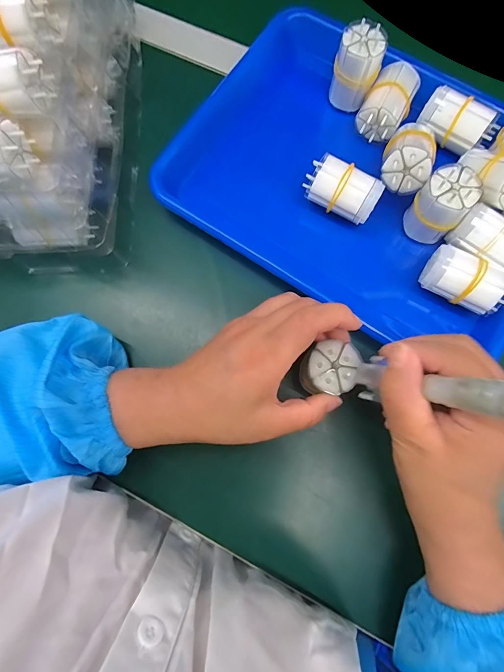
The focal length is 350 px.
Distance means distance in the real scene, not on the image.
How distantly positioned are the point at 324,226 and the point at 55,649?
35.9cm

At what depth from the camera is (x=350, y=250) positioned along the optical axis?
14.18 inches

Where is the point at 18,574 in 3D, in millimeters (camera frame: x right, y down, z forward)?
(-106, 108, 159)

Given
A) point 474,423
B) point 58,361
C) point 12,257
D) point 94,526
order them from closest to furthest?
point 474,423
point 94,526
point 58,361
point 12,257

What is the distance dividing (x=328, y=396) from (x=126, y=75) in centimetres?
37.0

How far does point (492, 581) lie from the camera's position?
20.1cm

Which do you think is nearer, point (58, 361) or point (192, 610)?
point (192, 610)

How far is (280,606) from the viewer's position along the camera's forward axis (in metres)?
0.209

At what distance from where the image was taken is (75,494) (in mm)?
207

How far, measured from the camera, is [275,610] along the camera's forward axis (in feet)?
0.669

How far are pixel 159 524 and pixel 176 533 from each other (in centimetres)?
1.5

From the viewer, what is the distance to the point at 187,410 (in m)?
0.230

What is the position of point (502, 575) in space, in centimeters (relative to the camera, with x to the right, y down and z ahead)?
(14.6, 14.0, 20.5)

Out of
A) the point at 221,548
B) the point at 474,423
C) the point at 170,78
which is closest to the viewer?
the point at 474,423

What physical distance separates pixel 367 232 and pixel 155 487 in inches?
12.05

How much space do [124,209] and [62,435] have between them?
0.216 m

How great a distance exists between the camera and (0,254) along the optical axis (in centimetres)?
31.0

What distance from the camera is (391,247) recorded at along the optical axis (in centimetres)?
34.5

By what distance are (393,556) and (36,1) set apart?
0.495 meters

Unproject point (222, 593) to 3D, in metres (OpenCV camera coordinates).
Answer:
(-0.018, 0.153, 0.210)

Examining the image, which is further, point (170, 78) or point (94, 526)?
point (170, 78)

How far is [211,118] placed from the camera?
330mm

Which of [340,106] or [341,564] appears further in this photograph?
[340,106]
